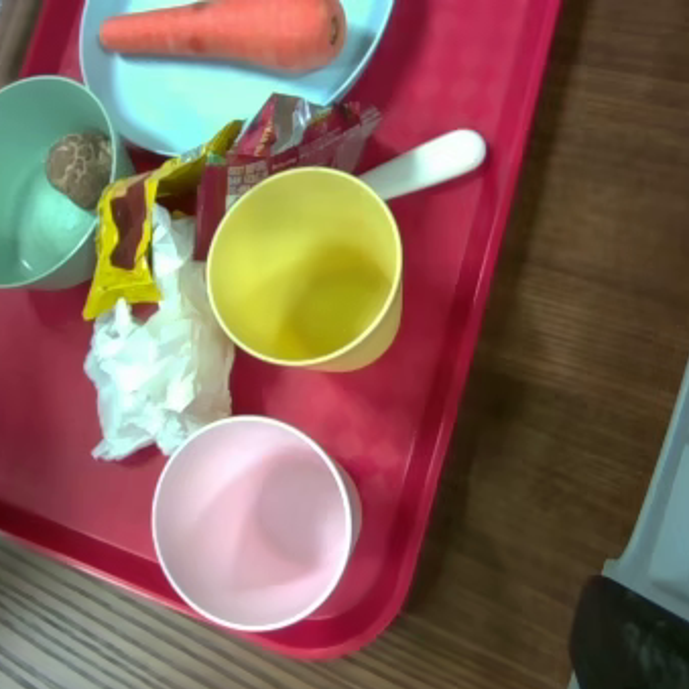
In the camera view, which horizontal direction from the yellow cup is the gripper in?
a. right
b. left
b.
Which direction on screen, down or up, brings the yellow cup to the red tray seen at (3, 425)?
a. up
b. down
b.
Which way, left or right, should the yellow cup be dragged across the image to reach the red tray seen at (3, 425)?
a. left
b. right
a.
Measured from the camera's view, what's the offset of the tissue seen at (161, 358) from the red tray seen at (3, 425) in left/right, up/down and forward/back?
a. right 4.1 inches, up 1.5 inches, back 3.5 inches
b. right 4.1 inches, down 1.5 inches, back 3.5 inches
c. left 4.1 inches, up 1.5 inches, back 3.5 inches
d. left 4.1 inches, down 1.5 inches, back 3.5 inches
a.
